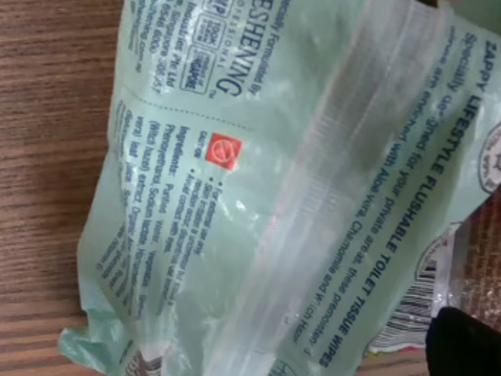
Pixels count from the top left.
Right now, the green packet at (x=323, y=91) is 0.055 meters from the gripper tips.
